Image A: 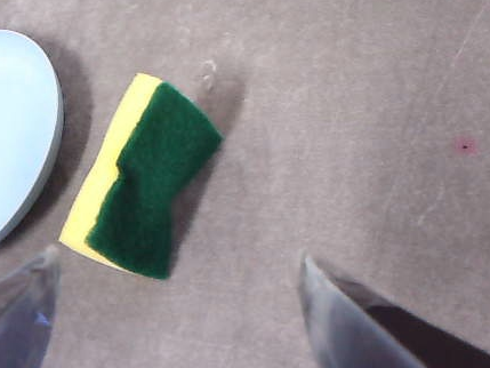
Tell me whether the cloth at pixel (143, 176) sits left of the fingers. yes
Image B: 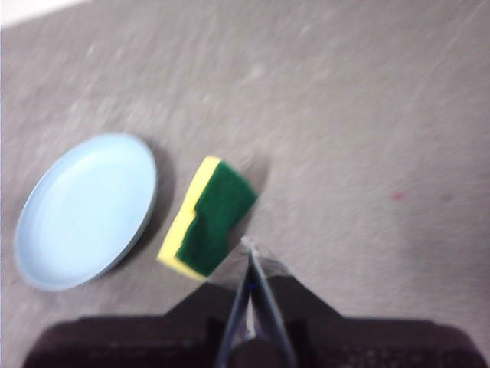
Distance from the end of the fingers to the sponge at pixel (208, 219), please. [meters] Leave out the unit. 0.180
